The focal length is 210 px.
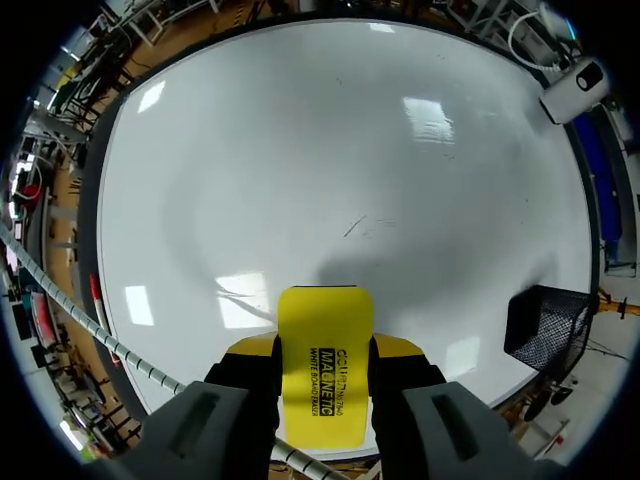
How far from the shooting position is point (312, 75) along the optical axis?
16.8 centimetres

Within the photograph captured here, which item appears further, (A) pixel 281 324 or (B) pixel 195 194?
(B) pixel 195 194

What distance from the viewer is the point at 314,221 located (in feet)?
0.538

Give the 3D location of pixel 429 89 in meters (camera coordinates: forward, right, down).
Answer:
(0.166, 0.116, -0.174)

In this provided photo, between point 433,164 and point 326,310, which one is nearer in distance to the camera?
point 326,310

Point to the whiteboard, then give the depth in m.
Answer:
(300, 151), 0.166 m

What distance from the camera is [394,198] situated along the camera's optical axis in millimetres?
164

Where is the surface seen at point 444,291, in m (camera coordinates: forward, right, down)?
(0.161, 0.105, 0.041)

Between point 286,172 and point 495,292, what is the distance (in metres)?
0.233

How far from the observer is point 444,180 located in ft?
0.537

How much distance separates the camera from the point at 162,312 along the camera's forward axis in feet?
0.536

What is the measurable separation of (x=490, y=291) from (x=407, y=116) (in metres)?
0.192

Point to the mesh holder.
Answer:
(548, 324)

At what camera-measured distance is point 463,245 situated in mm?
162

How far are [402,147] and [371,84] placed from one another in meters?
0.081

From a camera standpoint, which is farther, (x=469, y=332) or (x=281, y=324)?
(x=469, y=332)

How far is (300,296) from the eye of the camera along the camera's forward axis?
101 millimetres

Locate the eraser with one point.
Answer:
(324, 364)

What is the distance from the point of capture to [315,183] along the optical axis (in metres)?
0.165

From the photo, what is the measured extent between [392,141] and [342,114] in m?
0.052
